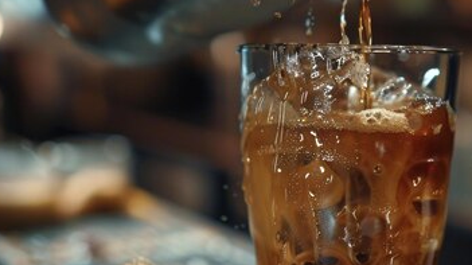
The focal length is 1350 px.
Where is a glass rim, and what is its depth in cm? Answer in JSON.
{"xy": [357, 49], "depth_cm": 51.7}
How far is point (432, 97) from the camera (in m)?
0.543
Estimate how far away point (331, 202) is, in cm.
52.7
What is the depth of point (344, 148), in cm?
52.4
